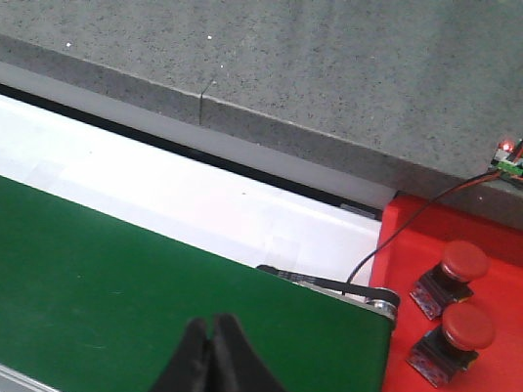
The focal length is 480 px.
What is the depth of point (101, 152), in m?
0.569
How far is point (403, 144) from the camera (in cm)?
46.5
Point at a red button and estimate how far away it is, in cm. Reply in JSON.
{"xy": [467, 326], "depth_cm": 36.1}
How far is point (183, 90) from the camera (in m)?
0.497
